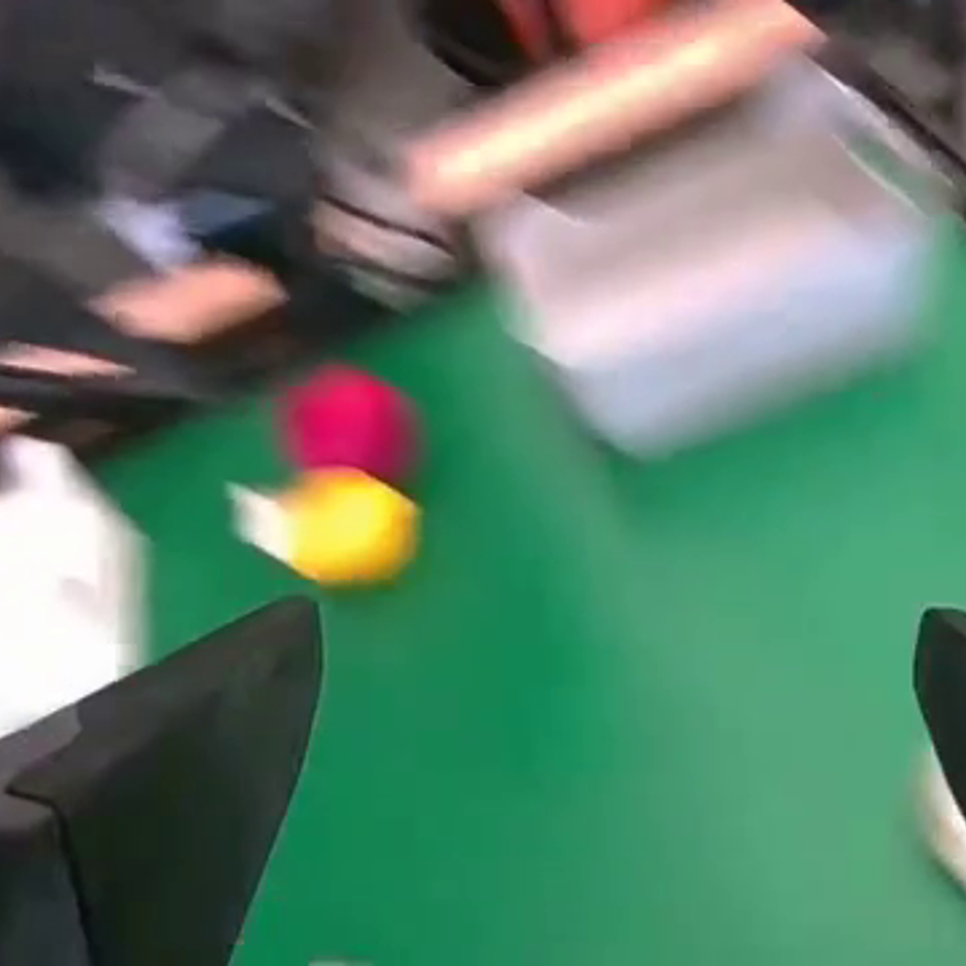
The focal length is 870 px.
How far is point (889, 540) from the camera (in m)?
0.384
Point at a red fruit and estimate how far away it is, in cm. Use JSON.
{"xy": [344, 406], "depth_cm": 46.7}
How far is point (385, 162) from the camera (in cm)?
65.1
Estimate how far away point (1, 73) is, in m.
0.276
